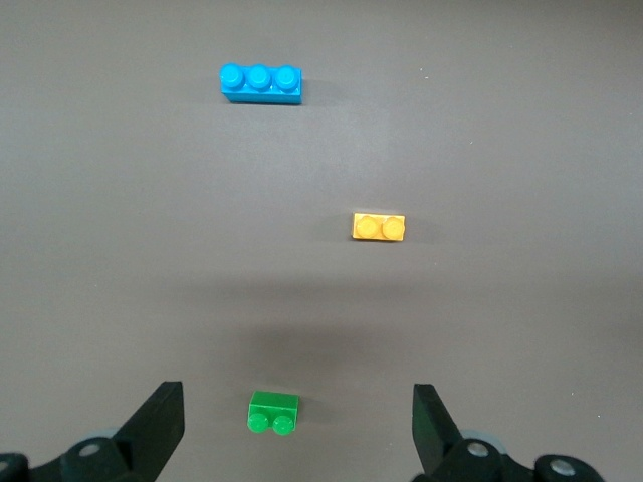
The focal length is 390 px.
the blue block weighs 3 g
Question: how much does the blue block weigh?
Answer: 3 g

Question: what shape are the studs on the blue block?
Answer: the studs are round, like short cylinders.

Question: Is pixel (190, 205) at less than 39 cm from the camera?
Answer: Nope.

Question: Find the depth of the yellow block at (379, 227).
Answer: Approximately 47.3 cm.

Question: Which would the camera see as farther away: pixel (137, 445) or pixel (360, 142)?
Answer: Pixel (360, 142).

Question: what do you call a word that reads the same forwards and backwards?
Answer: a palindrome

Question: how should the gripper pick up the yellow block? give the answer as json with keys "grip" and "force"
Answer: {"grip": "pinch it by two opposite sides", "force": "gentle but firm"}

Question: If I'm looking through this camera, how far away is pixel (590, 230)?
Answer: Approximately 52.4 cm.

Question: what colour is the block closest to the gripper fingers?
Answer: green

